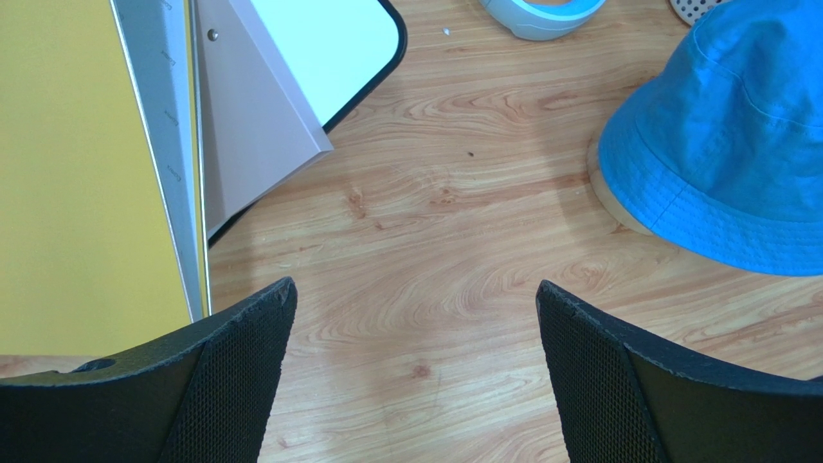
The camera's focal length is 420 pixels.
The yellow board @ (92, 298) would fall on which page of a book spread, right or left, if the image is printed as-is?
left
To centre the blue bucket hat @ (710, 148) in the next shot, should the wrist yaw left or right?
right
